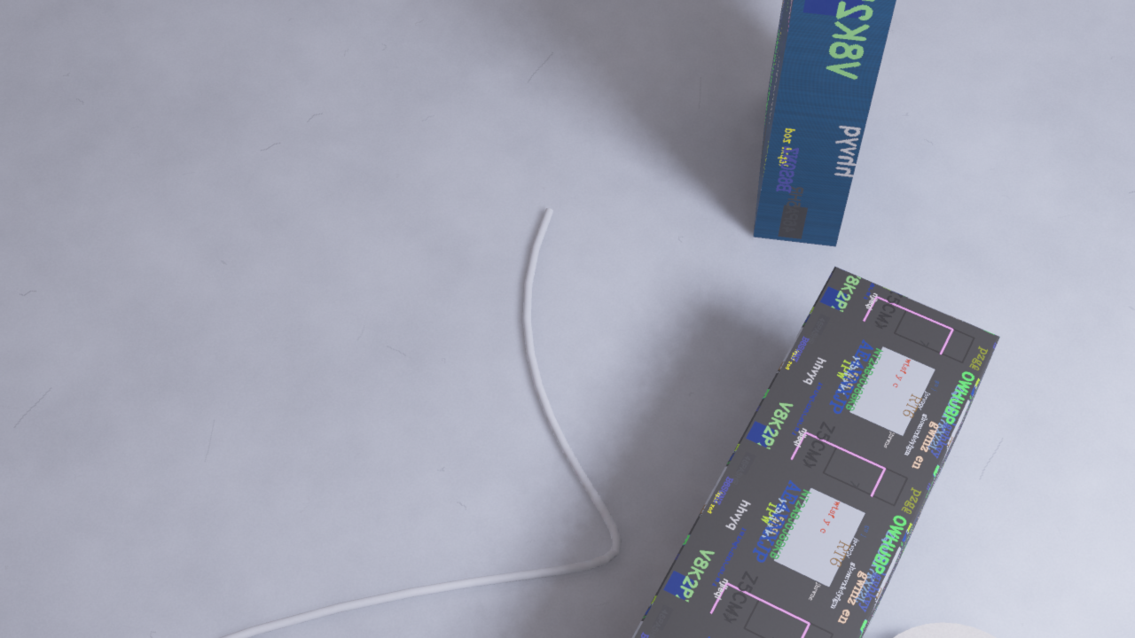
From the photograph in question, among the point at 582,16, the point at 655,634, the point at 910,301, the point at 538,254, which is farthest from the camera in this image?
the point at 582,16

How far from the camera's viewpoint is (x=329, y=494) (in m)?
0.640

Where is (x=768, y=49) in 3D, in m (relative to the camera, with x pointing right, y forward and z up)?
(0.092, 0.762, 0.124)

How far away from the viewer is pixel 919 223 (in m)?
0.710

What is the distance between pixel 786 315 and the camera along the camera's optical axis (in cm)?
68.4

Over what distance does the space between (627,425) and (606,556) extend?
0.058m

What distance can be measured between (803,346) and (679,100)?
0.189 metres

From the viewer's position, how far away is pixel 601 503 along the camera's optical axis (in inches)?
24.96

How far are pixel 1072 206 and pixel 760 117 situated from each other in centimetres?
14.1

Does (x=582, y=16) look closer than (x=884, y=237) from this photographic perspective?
No

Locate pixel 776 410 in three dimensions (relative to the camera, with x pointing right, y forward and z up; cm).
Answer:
(7.3, 58.1, -3.2)

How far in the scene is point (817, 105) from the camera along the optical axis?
0.628 metres

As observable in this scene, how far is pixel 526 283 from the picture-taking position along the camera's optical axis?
688 millimetres

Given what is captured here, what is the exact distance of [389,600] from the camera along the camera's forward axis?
614mm

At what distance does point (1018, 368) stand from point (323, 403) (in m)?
0.281

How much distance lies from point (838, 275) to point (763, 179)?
74mm

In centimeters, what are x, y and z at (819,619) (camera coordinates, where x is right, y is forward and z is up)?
(8.2, 53.9, -9.8)

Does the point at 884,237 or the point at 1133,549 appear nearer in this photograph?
the point at 1133,549

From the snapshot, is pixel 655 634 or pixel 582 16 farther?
pixel 582 16

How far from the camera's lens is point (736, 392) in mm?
664

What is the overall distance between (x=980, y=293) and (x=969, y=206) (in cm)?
4.5

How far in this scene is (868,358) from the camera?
1.943ft

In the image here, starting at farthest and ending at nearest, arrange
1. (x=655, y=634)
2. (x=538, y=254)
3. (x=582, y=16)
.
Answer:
(x=582, y=16) > (x=538, y=254) > (x=655, y=634)
